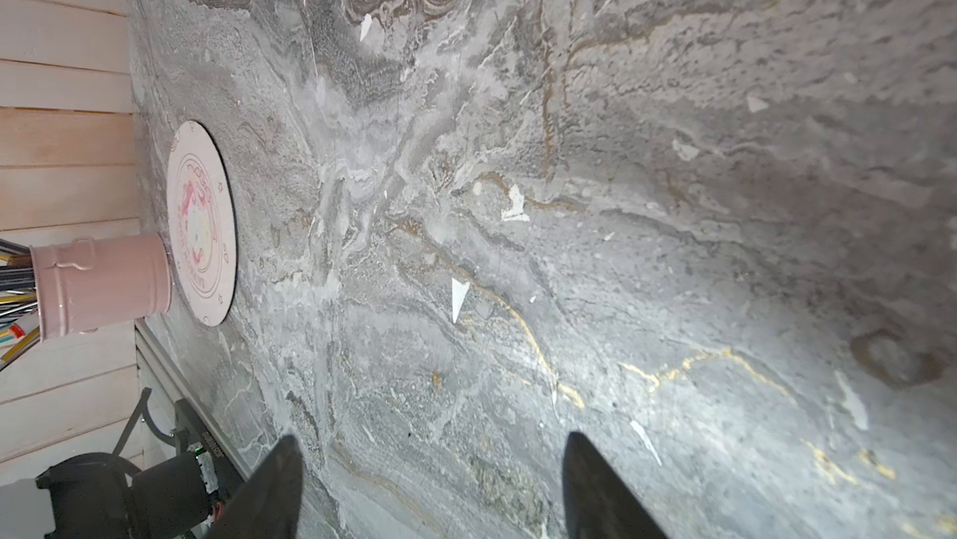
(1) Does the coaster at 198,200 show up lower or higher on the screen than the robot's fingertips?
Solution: Higher.
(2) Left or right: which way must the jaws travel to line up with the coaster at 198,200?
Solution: Left.
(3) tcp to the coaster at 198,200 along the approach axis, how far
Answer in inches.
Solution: 12 inches.
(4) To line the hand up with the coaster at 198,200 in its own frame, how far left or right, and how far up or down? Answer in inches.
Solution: Left by 9 inches / down by 4 inches.
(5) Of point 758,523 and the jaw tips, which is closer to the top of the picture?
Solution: The jaw tips.
